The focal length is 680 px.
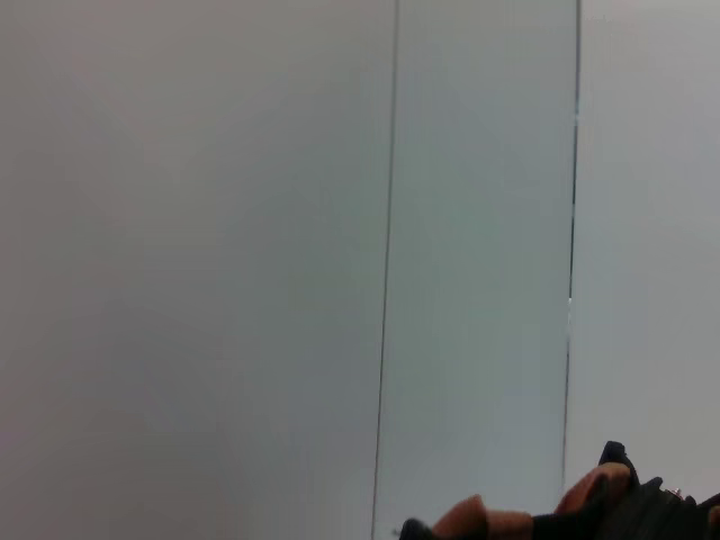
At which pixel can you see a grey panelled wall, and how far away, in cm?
(281, 225), 52.3 cm

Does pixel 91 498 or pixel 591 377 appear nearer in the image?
pixel 91 498

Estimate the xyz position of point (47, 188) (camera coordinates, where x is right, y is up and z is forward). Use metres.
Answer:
(-0.174, 0.048, 0.394)

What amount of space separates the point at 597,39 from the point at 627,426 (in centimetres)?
48.4

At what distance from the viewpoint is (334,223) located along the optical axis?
566mm

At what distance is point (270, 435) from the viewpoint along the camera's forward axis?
52.3 cm

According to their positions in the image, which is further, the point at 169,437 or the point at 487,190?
the point at 487,190

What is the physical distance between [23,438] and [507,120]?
0.579 metres

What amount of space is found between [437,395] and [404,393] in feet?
0.178

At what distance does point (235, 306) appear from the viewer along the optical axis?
1.619 feet

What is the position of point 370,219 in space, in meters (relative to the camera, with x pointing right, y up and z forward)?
(0.016, 0.047, 0.600)

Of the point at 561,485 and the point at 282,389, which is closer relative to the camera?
the point at 282,389

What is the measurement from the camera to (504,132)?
0.757 metres

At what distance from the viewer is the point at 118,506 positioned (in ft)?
1.419

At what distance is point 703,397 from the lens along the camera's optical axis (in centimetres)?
79.0

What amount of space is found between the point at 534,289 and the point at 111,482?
1.803 ft

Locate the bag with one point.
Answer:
[640,520]

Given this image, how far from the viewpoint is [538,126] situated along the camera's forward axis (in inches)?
31.95

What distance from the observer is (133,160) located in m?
0.432
